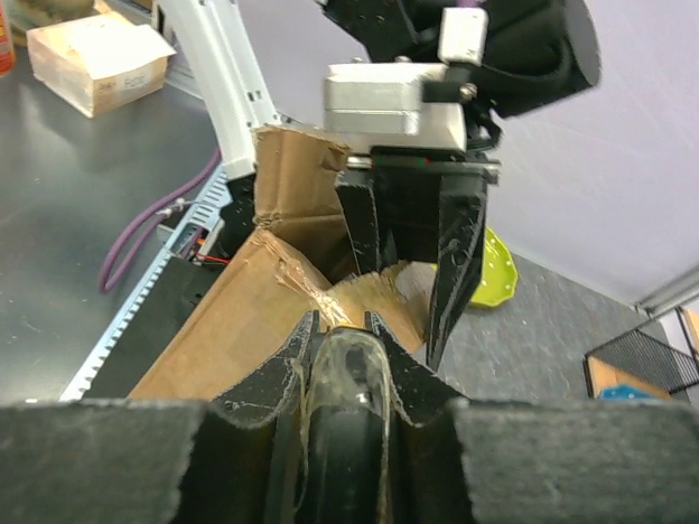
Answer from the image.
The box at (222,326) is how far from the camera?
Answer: Approx. 255 millimeters
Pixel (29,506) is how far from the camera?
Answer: Approx. 30 millimeters
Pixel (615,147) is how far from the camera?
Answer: Approx. 685 millimeters
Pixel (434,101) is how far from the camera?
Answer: Approx. 180 millimeters
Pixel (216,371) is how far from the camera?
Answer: Approx. 258 millimeters
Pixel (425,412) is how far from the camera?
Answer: Approx. 72 millimeters
